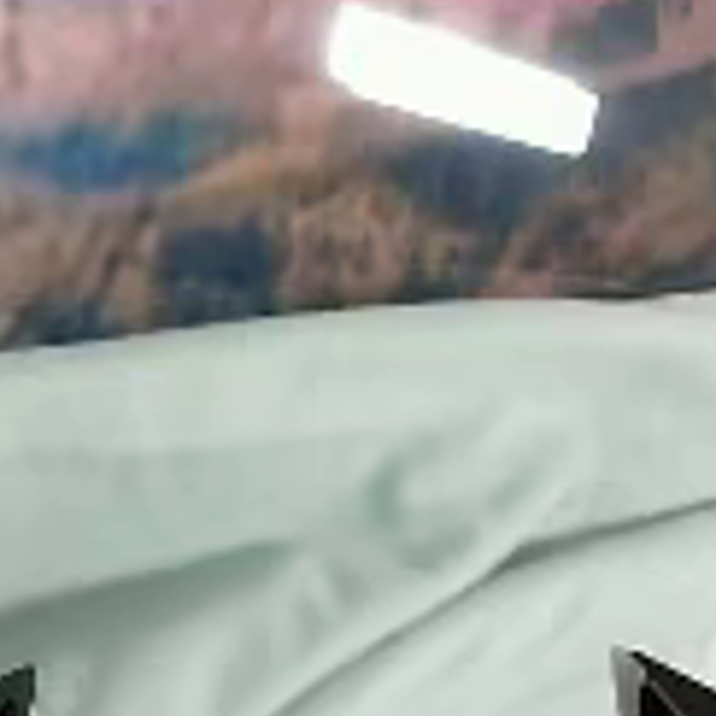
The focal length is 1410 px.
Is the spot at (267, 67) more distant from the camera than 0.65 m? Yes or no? No
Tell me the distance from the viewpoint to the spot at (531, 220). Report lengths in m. 0.416
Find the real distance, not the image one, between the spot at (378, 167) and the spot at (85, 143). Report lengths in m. 0.090
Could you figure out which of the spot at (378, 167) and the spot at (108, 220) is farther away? spot at (378, 167)
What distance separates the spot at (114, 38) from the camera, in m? 0.290
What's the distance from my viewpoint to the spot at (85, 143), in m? 0.293
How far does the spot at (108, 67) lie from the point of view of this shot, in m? 0.291
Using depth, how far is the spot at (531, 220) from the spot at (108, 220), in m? 0.154
